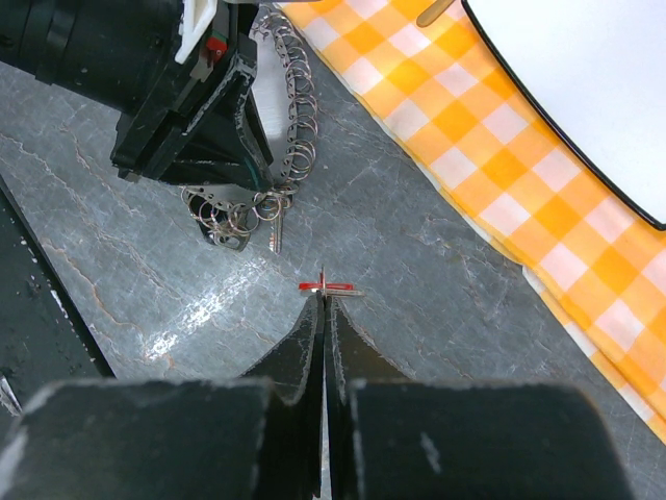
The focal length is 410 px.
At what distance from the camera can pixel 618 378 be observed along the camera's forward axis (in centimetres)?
25.9

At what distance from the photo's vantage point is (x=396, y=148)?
0.309 metres

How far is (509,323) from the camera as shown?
0.907 feet

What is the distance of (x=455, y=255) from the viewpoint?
0.289m

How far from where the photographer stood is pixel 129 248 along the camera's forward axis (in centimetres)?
31.4

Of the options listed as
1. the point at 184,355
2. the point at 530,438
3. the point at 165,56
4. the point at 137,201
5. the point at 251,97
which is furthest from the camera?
the point at 137,201

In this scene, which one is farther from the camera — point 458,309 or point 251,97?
point 458,309

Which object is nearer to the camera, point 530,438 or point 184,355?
point 530,438

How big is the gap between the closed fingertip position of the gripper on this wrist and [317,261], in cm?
14.9

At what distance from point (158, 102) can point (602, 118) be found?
0.937ft

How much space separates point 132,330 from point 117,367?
0.028 metres

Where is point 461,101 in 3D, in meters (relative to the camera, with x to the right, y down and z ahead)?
(0.098, -0.112, 0.303)

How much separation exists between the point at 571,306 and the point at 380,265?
12.7 cm

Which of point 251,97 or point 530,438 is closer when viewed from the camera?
point 530,438

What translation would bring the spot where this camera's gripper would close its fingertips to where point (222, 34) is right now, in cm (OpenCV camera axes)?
(-4.2, -10.8, 1.5)

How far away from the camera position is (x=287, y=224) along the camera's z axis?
0.305 metres

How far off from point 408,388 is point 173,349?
0.295 m

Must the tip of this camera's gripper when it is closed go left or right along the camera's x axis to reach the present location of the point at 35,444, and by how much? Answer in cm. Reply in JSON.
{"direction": "left", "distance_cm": 2.1}

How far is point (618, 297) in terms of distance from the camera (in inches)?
10.36

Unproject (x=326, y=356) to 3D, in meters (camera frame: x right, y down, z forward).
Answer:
(-0.001, 0.025, 0.094)

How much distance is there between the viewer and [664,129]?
0.275m

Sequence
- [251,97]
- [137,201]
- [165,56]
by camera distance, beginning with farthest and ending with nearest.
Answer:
1. [137,201]
2. [251,97]
3. [165,56]

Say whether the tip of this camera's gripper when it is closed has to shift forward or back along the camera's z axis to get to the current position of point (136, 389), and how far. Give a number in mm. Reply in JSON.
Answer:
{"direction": "back", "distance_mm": 115}

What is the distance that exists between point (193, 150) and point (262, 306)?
0.122 meters

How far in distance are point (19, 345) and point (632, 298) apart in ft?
1.437

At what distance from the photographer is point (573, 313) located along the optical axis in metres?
0.259

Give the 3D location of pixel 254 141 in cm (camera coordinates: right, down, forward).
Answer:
(-4.7, -6.7, 24.7)
